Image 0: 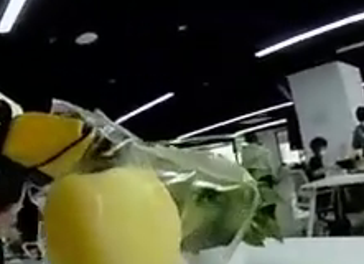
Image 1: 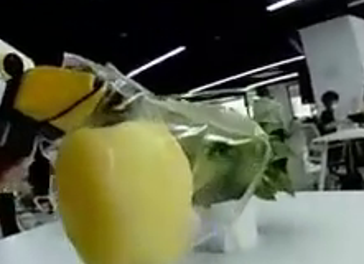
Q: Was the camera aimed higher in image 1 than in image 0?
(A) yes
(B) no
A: B
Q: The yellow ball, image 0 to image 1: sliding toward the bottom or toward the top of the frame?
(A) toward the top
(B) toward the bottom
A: A
